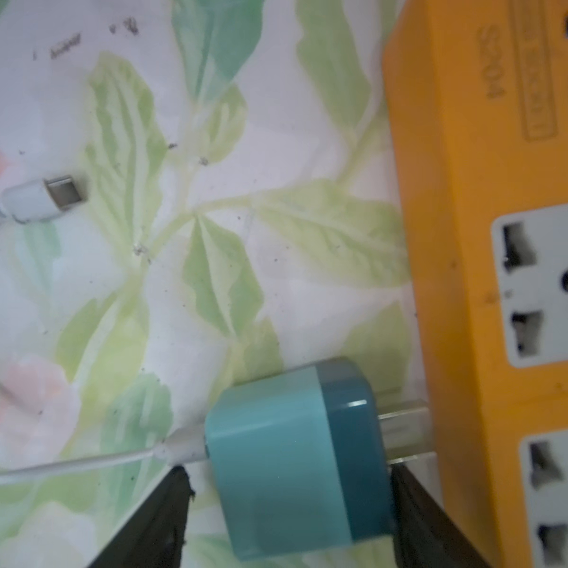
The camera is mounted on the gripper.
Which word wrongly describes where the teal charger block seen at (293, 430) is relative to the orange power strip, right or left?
Right.
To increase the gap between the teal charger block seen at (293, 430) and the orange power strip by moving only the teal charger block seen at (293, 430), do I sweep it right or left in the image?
Left.
